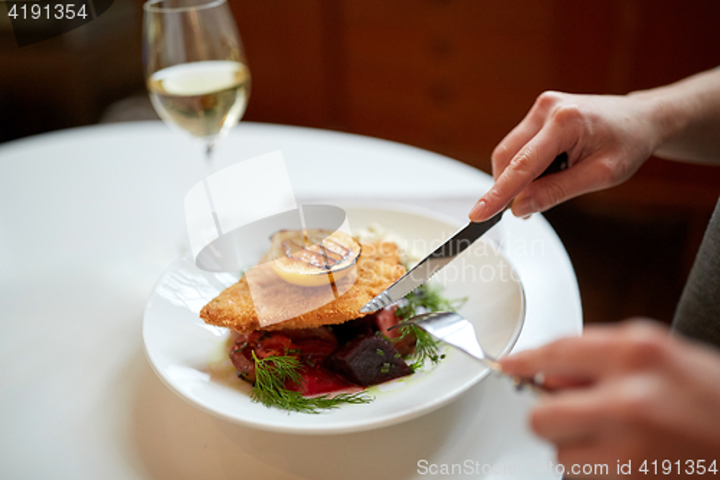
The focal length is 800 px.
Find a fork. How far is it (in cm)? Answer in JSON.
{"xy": [465, 342], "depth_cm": 46.9}
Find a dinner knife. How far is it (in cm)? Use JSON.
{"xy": [445, 252], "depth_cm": 55.8}
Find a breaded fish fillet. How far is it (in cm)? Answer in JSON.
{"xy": [290, 294], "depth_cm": 55.8}
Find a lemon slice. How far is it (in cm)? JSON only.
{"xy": [313, 255], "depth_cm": 56.5}
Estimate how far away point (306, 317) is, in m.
0.545
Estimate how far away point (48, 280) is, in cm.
65.9
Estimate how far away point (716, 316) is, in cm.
62.3
